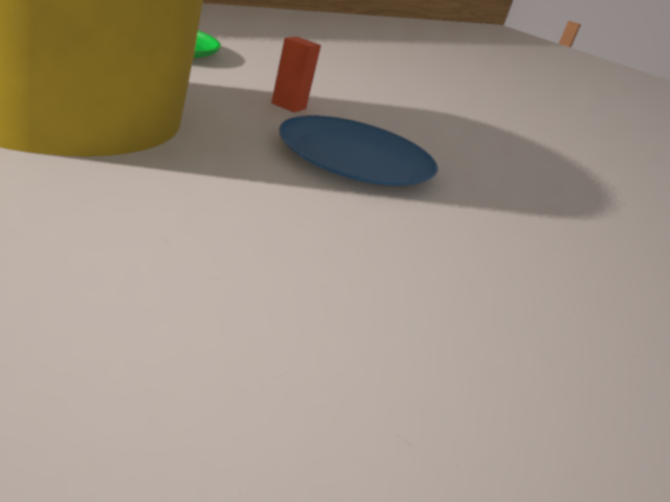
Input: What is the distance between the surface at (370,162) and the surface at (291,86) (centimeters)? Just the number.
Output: 13.0
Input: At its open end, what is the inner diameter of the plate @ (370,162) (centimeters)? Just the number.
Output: 13.5
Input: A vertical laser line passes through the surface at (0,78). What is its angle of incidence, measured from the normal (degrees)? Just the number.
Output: 87
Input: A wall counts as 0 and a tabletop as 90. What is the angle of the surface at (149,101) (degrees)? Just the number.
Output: 3
